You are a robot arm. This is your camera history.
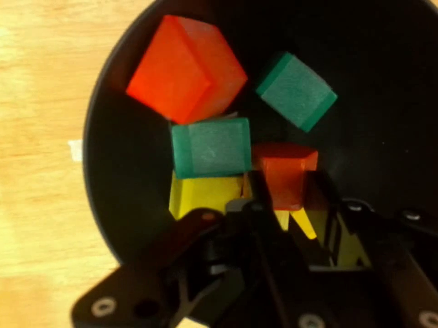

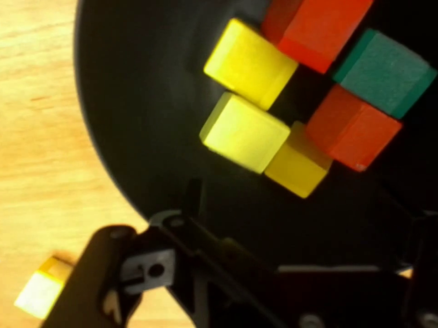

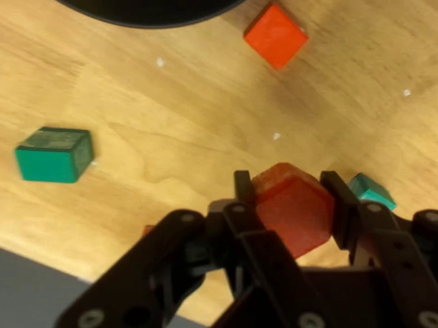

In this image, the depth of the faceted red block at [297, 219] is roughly 15.1 centimetres.
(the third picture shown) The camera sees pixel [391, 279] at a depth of 8.1 centimetres.
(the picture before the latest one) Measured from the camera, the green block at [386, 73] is 14.6 centimetres away.
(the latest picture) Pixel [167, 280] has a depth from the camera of 10.2 centimetres.
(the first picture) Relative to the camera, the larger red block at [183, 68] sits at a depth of 13.0 centimetres.
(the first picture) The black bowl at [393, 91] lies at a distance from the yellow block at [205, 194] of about 10.8 centimetres.
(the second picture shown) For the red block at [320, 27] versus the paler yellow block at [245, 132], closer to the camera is the red block.
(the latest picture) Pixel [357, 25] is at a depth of 22.2 centimetres.
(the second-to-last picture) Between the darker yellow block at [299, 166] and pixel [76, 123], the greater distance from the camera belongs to pixel [76, 123].
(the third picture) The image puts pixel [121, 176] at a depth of 29.5 centimetres.
